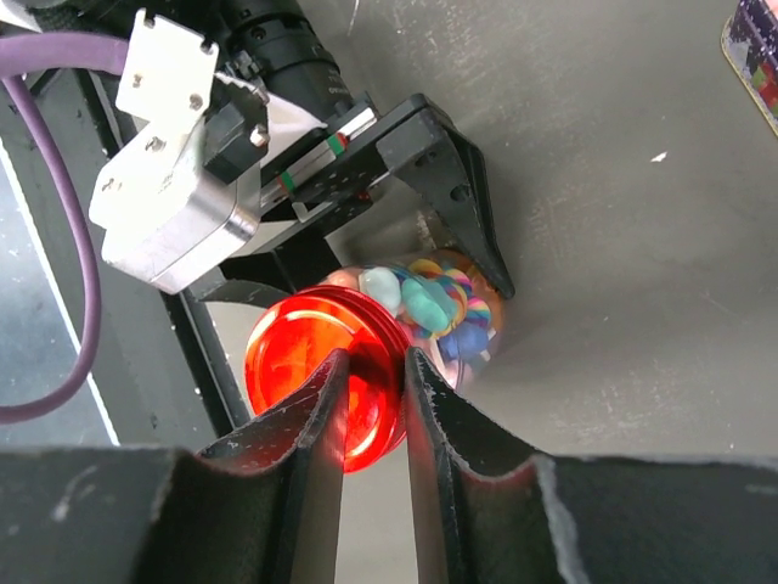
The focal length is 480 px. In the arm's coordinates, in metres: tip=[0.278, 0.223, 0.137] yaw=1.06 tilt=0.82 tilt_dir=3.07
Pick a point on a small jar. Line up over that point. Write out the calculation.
Small jar: pixel (430, 303)
Going straight down, the gripper lands at: (418, 335)
Offset right in the image: about 0.003 m
Offset up in the image: about 0.012 m
Image right, in the arm's axes = (cos(yaw), sin(yaw)) = (cos(1.06), sin(1.06)) = (0.489, 0.872)
Image up, in the arm's axes = (-sin(yaw), cos(yaw)) = (-0.872, 0.489)
Move = offset right * image right + offset up * image up = 0.003 * (0.489, 0.872) + 0.012 * (-0.872, 0.489) = (-0.009, 0.008) m
New position = tip + move = (0.278, 0.223) + (-0.009, 0.008) = (0.269, 0.231) m
Length of the move = sqrt((-0.009)^2 + 0.008^2) = 0.012 m
Lined up to begin with (within 0.02 m)? 0.012 < 0.02, so yes
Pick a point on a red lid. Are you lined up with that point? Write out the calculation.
Red lid: pixel (322, 319)
Going straight down, the gripper lands at: (418, 335)
Offset right in the image: about -0.017 m
Offset up in the image: about 0.012 m
Image right, in the arm's axes = (cos(yaw), sin(yaw)) = (cos(1.06), sin(1.06)) = (0.489, 0.872)
Image up, in the arm's axes = (-sin(yaw), cos(yaw)) = (-0.872, 0.489)
Move = offset right * image right + offset up * image up = -0.017 * (0.489, 0.872) + 0.012 * (-0.872, 0.489) = (-0.019, -0.009) m
New position = tip + move = (0.278, 0.223) + (-0.019, -0.009) = (0.259, 0.214) m
Length of the move = sqrt((-0.019)^2 + (-0.009)^2) = 0.021 m
Lined up (within 0.02 m)? 0.021 >= 0.02, so no
